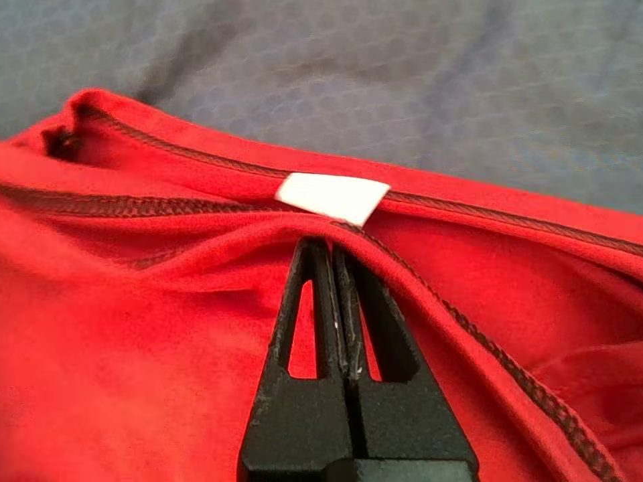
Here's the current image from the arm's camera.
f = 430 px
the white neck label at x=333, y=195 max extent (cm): 2.7
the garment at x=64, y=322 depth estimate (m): 0.134
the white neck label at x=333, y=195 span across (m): 0.012
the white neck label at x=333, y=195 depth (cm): 11.8
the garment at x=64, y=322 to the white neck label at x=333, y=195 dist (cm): 9.2
